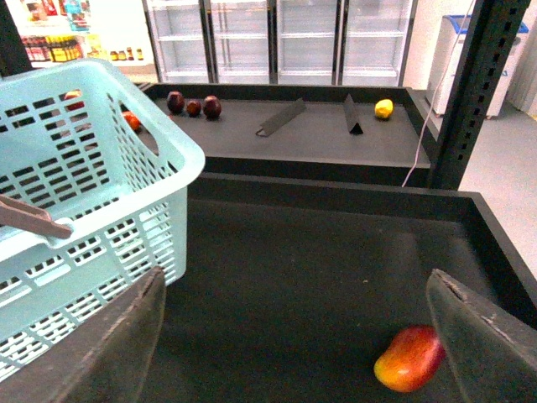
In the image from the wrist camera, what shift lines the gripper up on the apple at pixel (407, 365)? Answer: Right: 171 mm / down: 324 mm.
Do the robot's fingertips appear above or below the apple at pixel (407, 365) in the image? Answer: Above.
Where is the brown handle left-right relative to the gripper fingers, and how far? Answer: Left: 153 mm.
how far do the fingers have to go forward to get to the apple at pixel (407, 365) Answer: Roughly 192 mm.
